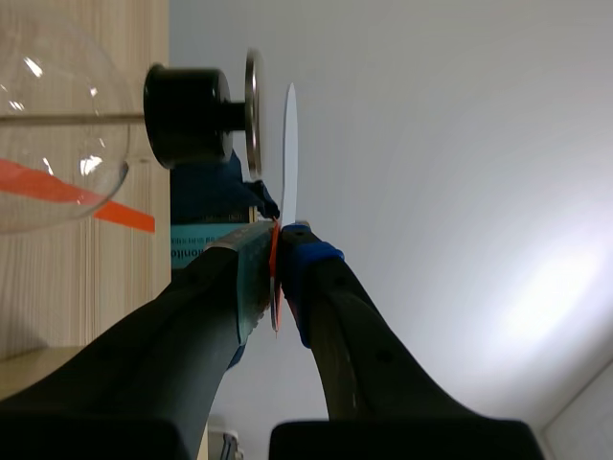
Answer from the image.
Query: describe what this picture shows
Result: A wrist camera view of dark gripper fingers holding a thin pale blade-like object over a light grey surface, with a clear rounded glass-like object and a black cylinder with a metal disc off to the left.
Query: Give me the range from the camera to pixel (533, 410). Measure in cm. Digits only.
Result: 214.5
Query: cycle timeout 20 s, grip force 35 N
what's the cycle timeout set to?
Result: 20 s
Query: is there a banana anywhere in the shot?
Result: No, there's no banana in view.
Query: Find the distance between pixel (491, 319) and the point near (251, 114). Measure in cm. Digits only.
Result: 168.5
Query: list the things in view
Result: gripper fingers, pale blade-like object, clear rounded object, black cylinder with metal disc, orange strip, teal item with lettering, dark cloth-like item
